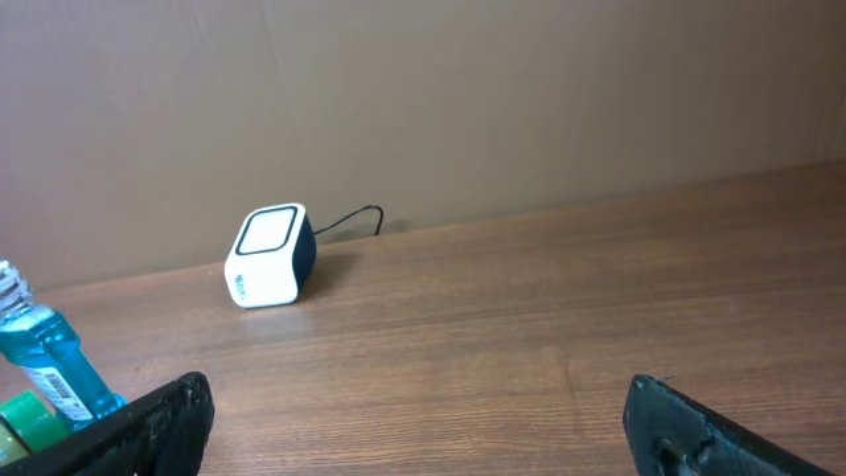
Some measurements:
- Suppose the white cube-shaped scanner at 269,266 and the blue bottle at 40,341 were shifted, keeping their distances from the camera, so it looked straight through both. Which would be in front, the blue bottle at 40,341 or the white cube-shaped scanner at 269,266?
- the blue bottle
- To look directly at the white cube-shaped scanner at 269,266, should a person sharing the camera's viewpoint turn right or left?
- left
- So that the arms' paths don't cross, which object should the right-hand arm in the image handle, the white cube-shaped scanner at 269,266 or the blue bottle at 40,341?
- the white cube-shaped scanner
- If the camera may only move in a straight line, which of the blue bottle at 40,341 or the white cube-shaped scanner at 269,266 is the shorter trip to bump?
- the blue bottle
